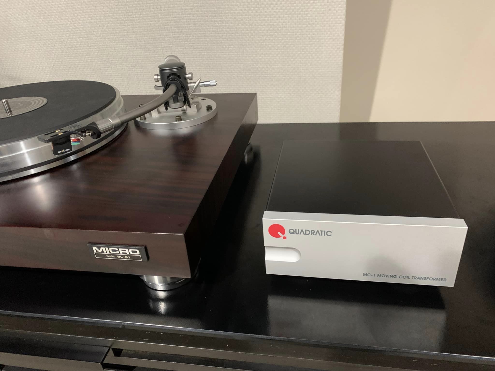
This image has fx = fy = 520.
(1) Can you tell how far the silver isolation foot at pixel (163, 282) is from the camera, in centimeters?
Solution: Roughly 50.8cm
